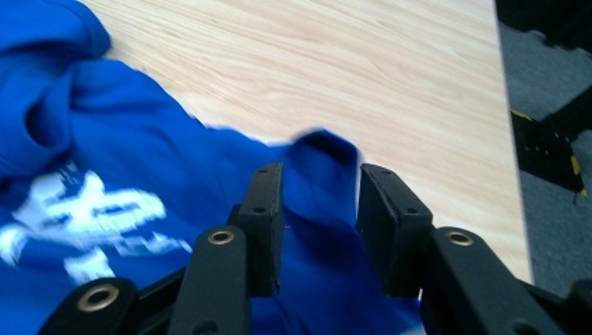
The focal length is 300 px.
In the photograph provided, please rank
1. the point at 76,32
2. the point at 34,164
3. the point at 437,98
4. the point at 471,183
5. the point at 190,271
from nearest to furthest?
the point at 190,271 → the point at 34,164 → the point at 76,32 → the point at 471,183 → the point at 437,98

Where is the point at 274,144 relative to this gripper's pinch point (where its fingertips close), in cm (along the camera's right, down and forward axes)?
(-2.1, -2.0, 6.5)

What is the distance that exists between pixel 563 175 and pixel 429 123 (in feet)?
4.287

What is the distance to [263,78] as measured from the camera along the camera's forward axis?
20.6cm

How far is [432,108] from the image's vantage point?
225 millimetres

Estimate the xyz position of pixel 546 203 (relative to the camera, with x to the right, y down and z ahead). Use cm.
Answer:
(88.5, 12.7, 106.1)

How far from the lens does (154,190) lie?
0.136 m

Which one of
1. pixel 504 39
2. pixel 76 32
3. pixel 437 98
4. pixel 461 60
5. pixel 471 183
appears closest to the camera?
pixel 76 32

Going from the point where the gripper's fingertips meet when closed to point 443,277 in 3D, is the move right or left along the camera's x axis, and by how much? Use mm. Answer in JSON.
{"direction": "right", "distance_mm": 21}

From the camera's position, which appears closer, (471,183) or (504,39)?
(471,183)

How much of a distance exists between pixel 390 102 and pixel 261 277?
17.9 cm

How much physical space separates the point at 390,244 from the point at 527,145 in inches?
56.42

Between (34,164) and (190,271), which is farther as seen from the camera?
(34,164)

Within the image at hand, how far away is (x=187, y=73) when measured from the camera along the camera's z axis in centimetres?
19.5

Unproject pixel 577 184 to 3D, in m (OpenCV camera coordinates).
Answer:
(1.057, 0.066, 1.130)

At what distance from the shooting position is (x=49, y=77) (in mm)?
149

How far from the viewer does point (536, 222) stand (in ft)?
3.305

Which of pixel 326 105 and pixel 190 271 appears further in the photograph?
pixel 326 105

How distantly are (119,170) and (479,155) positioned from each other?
21.8 centimetres

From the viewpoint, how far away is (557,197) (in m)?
1.089

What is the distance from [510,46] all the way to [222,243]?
2.057m

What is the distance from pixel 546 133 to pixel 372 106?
1.297 meters

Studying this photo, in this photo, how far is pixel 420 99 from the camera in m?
0.228

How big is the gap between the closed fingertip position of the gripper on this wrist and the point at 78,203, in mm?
95

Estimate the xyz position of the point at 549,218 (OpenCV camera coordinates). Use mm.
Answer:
(868, 175, 1029)

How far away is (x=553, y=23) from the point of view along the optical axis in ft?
5.383

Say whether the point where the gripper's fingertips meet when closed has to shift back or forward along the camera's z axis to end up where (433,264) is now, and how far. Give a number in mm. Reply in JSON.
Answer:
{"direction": "back", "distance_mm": 47}
